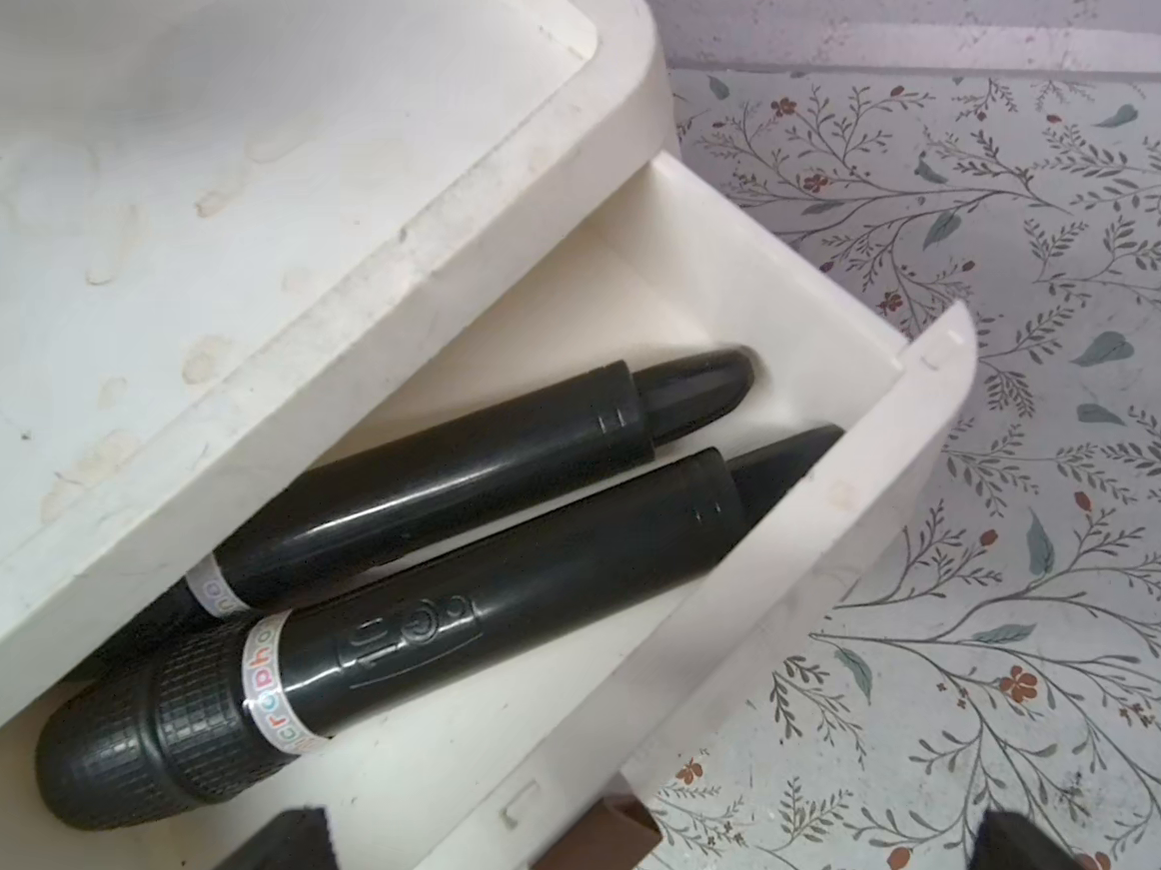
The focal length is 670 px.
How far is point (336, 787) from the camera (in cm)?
20.2
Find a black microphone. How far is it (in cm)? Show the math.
Location: (243, 694)
Edge pixels: (42, 795), (808, 430)
Apparent size = sqrt((808 - 42)^2 + (795 - 430)^2) = 849 px
Real size ≈ 22.7 cm
Depth = focal length * real size / apparent size = 670 * 22.7 / 849 = 17.9 cm
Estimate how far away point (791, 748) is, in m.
0.33
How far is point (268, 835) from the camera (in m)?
0.09
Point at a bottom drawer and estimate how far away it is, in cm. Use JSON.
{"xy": [456, 781], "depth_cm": 19.6}
